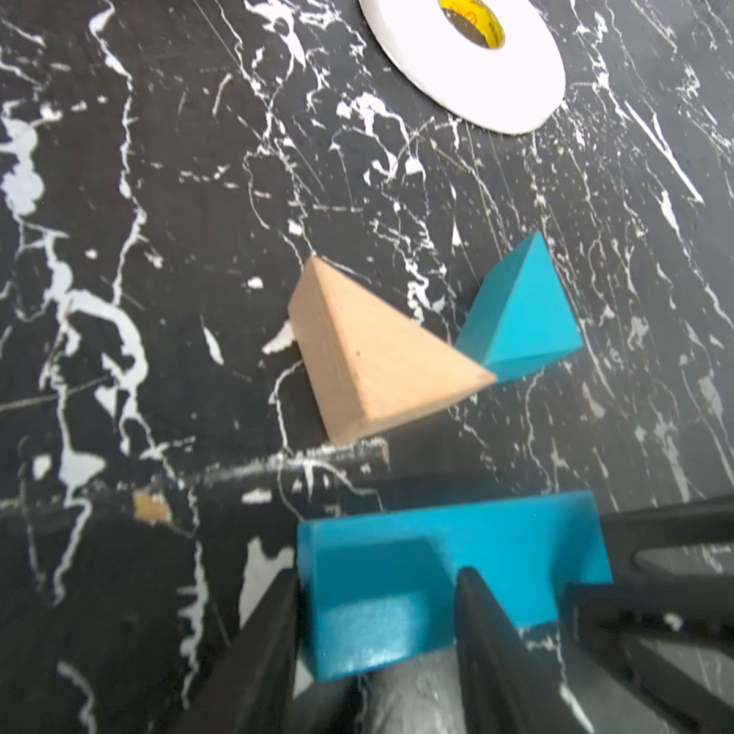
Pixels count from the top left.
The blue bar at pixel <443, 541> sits 19 mm from the gripper's fingertips.
